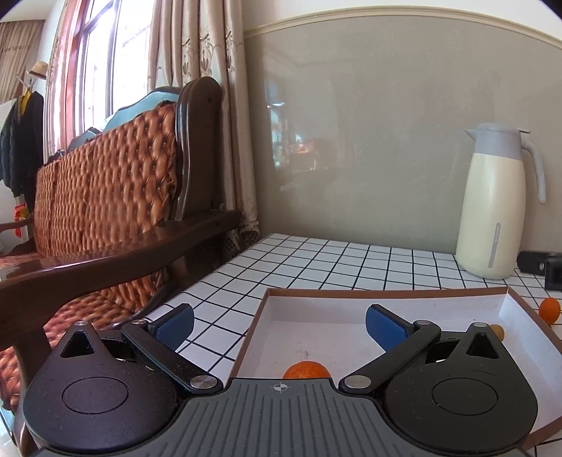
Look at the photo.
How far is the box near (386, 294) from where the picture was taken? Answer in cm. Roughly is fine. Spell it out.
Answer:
twenty-nine centimetres
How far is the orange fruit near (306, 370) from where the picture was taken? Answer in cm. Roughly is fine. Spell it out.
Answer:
twenty centimetres
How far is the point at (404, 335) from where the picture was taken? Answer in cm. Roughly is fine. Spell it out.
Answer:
nine centimetres
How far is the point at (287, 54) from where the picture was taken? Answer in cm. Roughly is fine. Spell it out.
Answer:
fifty-four centimetres
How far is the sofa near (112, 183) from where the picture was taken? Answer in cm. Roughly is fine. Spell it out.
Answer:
sixty-four centimetres
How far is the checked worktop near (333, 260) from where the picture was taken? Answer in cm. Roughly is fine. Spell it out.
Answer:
fifty centimetres
